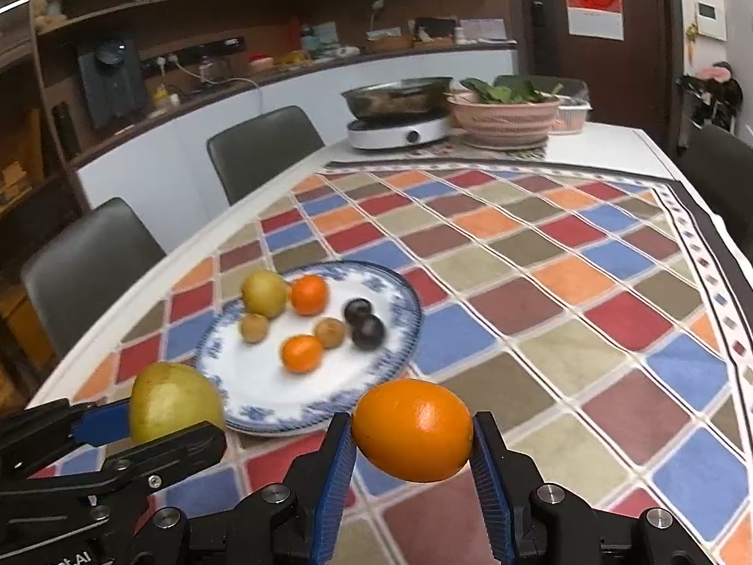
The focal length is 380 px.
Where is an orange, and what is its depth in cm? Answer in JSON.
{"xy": [414, 428], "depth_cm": 10.1}
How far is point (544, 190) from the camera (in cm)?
53.1
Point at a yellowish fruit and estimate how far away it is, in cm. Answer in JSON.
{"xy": [173, 398], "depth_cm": 12.9}
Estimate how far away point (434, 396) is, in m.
0.107
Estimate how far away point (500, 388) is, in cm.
26.7
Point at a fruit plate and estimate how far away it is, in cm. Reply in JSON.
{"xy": [268, 401], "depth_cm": 27.7}
